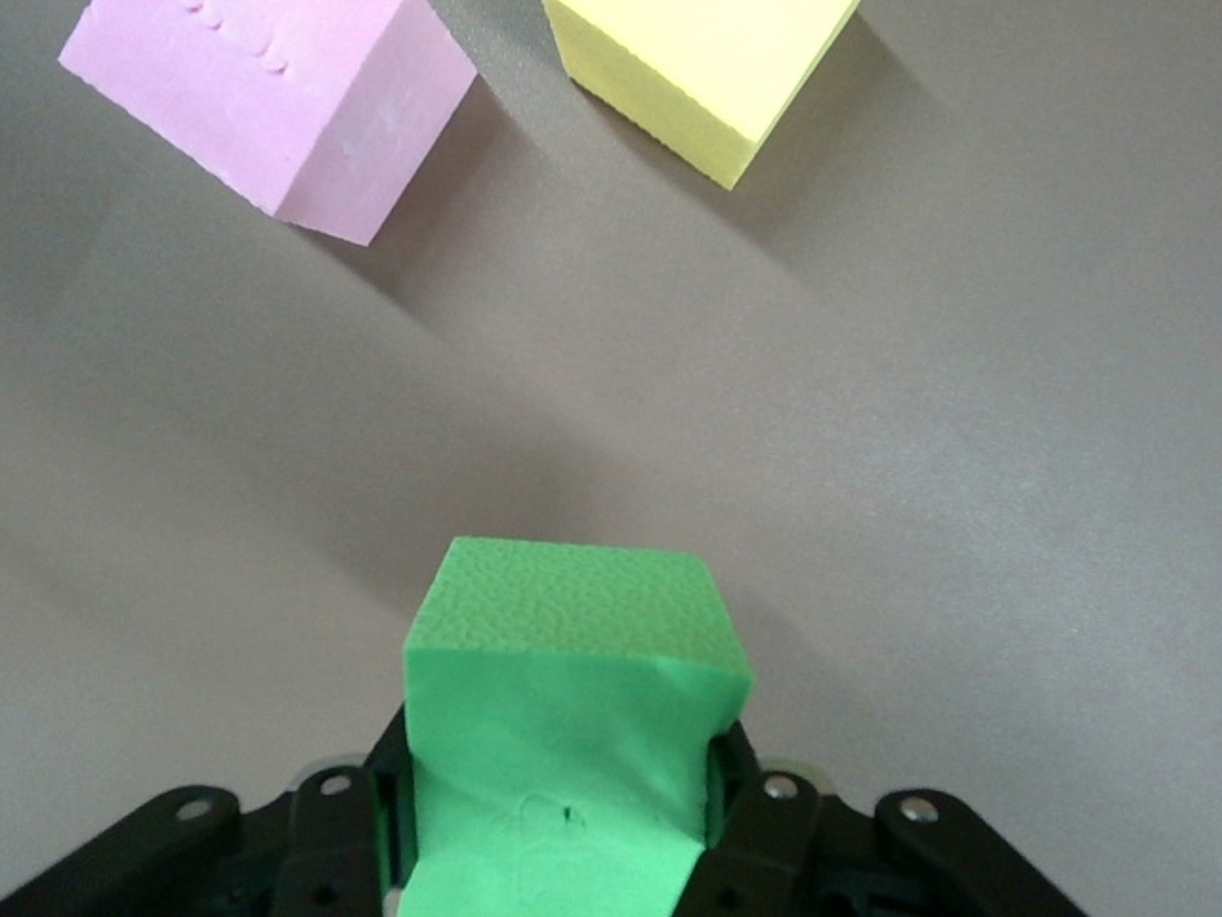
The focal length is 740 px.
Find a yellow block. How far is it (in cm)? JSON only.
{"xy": [707, 71], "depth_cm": 16.4}
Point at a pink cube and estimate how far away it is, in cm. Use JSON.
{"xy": [312, 104], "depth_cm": 17.0}
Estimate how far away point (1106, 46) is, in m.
0.210
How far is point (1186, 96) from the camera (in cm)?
21.1
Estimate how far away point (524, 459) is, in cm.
24.1
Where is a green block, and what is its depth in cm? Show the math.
Position in the image: (579, 673)
Edges: (409, 727), (717, 733)
Apparent span = sqrt((717 - 409)**2 + (733 - 727)**2) = 308 px
True span ~ 5.3 cm
Distance = focal length * true span / apparent span = 740 * 5.3 / 308 = 12.7 cm
